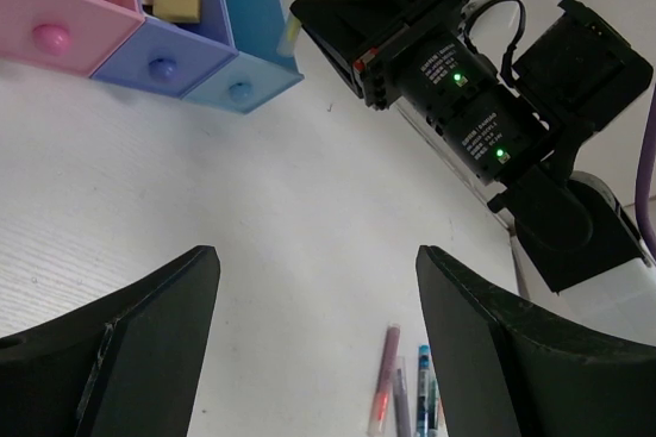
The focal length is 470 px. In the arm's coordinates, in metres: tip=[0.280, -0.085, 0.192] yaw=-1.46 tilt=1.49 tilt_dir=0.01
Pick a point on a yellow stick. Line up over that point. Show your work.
Yellow stick: pixel (287, 45)
Where the gripper would land: (63, 352)
Error right in the picture ≈ 0.079 m
Error up in the picture ≈ 0.261 m
Picture right, in the arm's axes = (cos(yaw), sin(yaw)) = (cos(-1.46), sin(-1.46)) = (0.111, -0.994)
Picture up, in the arm's axes = (-sin(yaw), cos(yaw)) = (0.994, 0.111)
Move = error right * picture right + error up * picture up = 0.079 * (0.111, -0.994) + 0.261 * (0.994, 0.111) = (0.268, -0.050) m
Goal = tip + move = (0.280, -0.085) + (0.268, -0.050) = (0.548, -0.135) m
Distance to move = sqrt(0.268^2 + (-0.050)^2) = 0.273 m
Lined up before the move (within 0.02 m)? 0.273 >= 0.02, so no
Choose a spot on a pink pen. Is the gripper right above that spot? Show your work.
Pink pen: pixel (380, 406)
Where the gripper would land: (63, 352)
Error right in the picture ≈ 0.294 m
Error up in the picture ≈ 0.002 m
Picture right, in the arm's axes = (cos(yaw), sin(yaw)) = (cos(-1.46), sin(-1.46)) = (0.111, -0.994)
Picture up, in the arm's axes = (-sin(yaw), cos(yaw)) = (0.994, 0.111)
Move = error right * picture right + error up * picture up = 0.294 * (0.111, -0.994) + 0.002 * (0.994, 0.111) = (0.035, -0.292) m
Goal = tip + move = (0.280, -0.085) + (0.035, -0.292) = (0.315, -0.377) m
Distance to move = sqrt(0.035^2 + (-0.292)^2) = 0.294 m
Lined up (within 0.02 m)? 0.294 >= 0.02, so no
